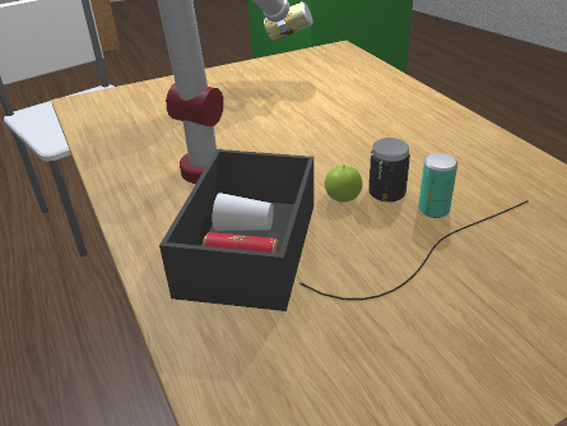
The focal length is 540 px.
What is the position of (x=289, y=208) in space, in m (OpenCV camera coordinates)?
(0.014, -0.010, 1.130)

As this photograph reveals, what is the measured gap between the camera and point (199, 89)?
110.3 cm

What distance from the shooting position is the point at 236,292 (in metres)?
0.91

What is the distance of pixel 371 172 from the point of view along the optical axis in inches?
44.11

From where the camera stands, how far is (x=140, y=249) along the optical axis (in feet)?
3.46

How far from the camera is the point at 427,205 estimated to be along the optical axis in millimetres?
1074

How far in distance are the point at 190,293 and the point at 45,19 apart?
157.2 centimetres

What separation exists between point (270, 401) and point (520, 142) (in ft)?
3.05

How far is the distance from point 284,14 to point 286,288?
808 mm

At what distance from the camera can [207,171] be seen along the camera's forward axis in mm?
1040

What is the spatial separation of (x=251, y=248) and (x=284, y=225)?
142mm

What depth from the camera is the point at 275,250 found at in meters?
0.96

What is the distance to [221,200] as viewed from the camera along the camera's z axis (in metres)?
1.04

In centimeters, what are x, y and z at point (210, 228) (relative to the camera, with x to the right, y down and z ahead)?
(-14.3, 3.1, 108.8)

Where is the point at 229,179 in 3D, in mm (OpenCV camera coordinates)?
(-111, -71, 1135)

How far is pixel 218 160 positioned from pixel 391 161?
0.35 metres

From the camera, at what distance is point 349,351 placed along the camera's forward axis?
0.84m
